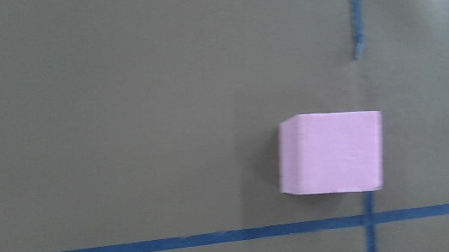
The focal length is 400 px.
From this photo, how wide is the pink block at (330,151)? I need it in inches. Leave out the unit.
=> 2.3
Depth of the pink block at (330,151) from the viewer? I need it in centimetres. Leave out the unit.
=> 29.6
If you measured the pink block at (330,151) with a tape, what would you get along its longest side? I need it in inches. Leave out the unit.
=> 3.2
